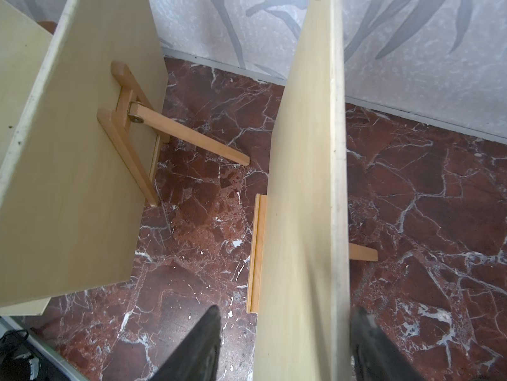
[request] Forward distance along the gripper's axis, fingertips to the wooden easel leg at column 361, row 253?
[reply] Approx. 24.1 centimetres.
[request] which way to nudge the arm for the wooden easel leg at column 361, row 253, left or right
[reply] I'd say right.
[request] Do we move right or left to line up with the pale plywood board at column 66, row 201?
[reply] Pretty sure it's left.
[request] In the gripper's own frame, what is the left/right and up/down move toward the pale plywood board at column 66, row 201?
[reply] Shift 23.3 centimetres left and 2.2 centimetres down.
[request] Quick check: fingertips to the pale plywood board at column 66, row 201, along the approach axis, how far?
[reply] 13.3 centimetres ahead.
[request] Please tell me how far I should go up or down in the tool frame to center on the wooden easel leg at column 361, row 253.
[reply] It's 18.0 centimetres down in the gripper's frame.
